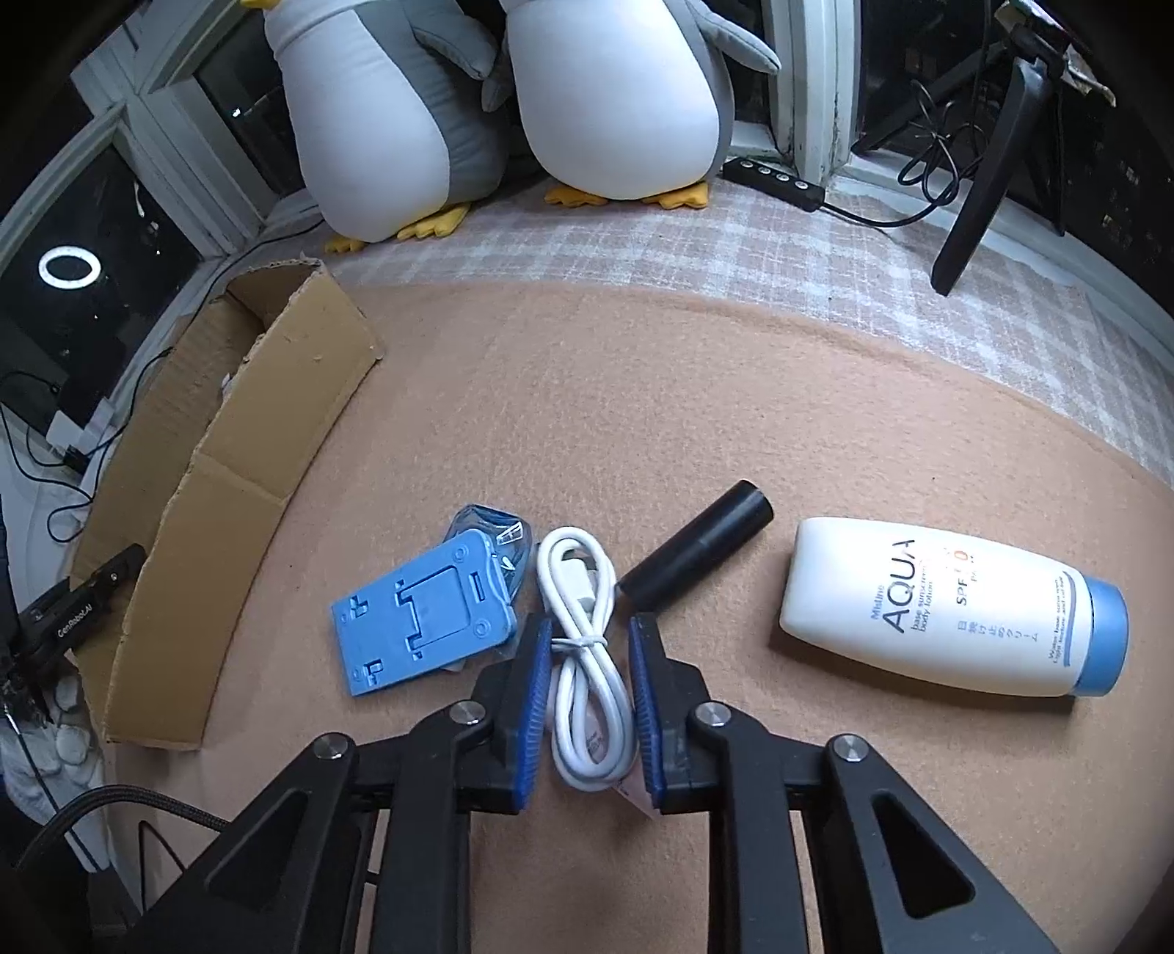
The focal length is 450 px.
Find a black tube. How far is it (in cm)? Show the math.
Position in the image: (715, 534)
Edge pixels: (631, 603), (763, 495)
Size in the image = sqrt((763 - 631)**2 + (603 - 495)**2) = 171 px
Actual size ~ 5.1 cm
Distance = focal length * actual size / size in the image = 450 * 5.1 / 171 = 13.4 cm
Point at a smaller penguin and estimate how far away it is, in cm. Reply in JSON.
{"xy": [413, 153], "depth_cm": 20.8}
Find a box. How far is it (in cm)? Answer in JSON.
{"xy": [210, 461], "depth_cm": 13.7}
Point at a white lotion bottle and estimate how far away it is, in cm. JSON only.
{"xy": [927, 604], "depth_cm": 9.7}
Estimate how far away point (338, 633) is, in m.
0.147
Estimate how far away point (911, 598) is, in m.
0.099
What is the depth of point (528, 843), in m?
0.116
